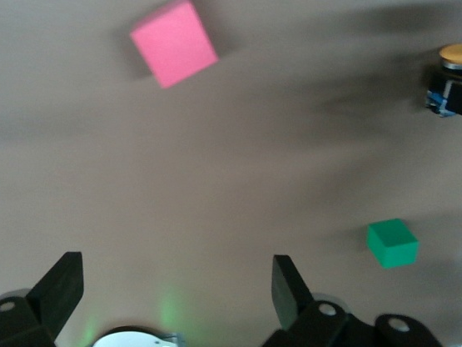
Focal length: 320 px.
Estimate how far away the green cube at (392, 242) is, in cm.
47.3
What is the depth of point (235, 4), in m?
0.33
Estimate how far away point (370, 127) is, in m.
0.42
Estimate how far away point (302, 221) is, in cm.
50.1
